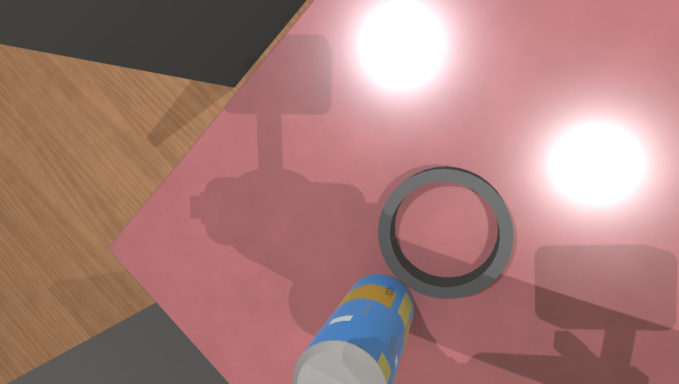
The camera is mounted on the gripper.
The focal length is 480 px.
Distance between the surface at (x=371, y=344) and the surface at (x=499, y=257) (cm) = 12 centimeters
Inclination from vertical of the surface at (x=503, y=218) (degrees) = 90 degrees
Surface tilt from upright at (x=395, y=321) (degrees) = 0 degrees
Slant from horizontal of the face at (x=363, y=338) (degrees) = 90 degrees
